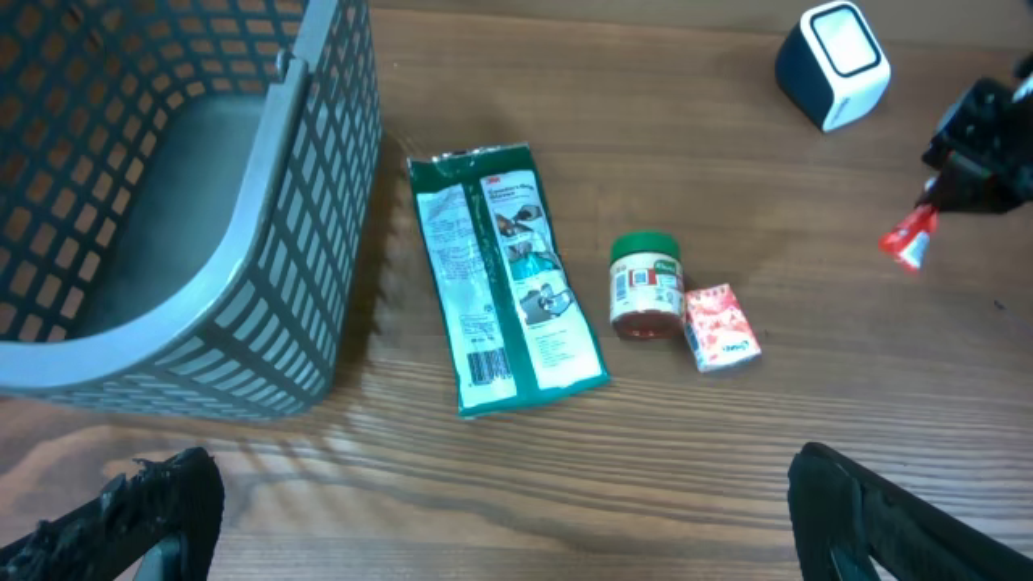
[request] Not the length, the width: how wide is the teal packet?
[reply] 12 cm.
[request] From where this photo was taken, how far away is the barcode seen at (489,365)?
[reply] 47 cm.
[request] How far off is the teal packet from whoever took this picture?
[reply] 49 cm.
